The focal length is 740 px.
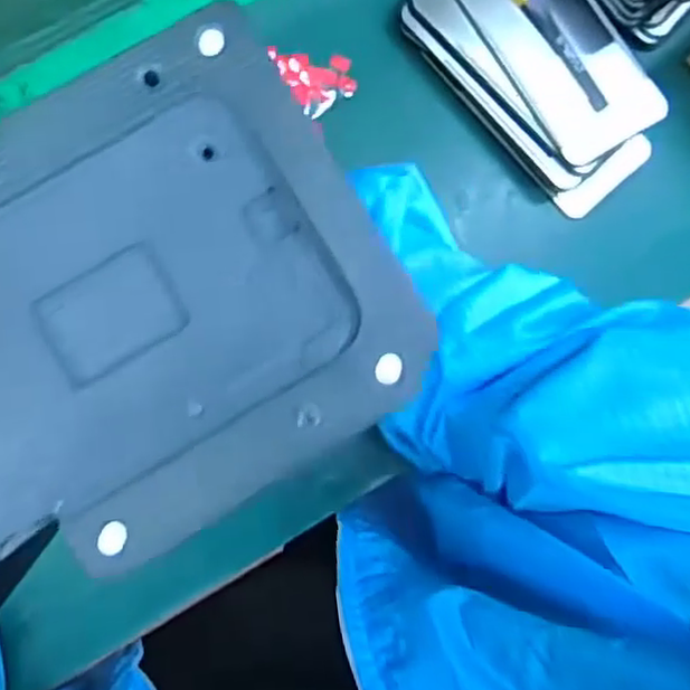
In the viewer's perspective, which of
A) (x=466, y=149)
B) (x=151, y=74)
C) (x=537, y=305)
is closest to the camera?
(x=151, y=74)

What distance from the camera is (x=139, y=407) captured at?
0.181 meters

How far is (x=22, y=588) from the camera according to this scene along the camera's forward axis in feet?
1.453

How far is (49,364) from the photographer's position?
176 mm

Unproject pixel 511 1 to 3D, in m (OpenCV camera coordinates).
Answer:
(0.103, -0.220, 0.472)

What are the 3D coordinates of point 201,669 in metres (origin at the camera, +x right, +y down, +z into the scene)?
(-0.103, 0.222, 0.525)

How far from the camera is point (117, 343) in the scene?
0.180 metres

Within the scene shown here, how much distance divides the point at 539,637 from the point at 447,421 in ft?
0.431

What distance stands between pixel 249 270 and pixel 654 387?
8.61 inches

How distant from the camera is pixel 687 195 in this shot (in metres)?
0.528

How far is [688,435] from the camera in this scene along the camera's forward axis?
32.3 centimetres

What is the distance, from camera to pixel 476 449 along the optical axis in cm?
38.5

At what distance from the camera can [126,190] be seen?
0.179 meters

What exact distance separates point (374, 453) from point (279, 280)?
0.297 m

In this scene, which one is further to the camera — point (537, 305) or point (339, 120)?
point (339, 120)

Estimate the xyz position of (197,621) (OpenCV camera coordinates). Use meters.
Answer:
(-0.108, 0.192, 0.530)

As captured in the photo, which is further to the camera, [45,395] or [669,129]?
[669,129]

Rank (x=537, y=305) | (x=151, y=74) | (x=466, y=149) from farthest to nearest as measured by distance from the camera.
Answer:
1. (x=466, y=149)
2. (x=537, y=305)
3. (x=151, y=74)

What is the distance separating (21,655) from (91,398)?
1.117 feet

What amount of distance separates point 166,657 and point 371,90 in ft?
1.356

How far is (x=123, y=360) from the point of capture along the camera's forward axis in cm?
18.1

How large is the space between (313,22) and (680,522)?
366mm

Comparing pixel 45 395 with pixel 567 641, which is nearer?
pixel 45 395
